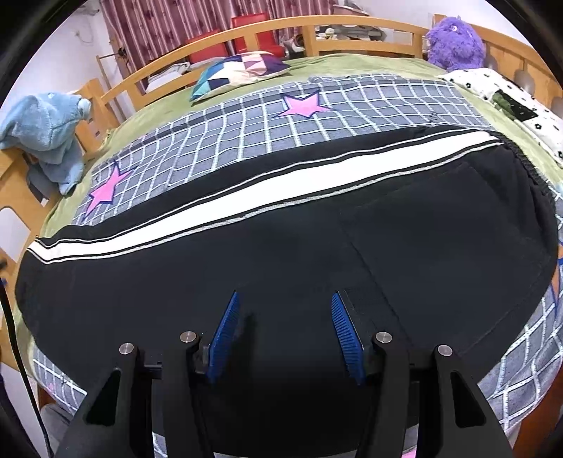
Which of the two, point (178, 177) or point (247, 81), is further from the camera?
point (247, 81)
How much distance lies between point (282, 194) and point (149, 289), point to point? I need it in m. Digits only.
0.162
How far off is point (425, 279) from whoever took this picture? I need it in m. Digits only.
0.134
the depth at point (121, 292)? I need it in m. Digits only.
0.181
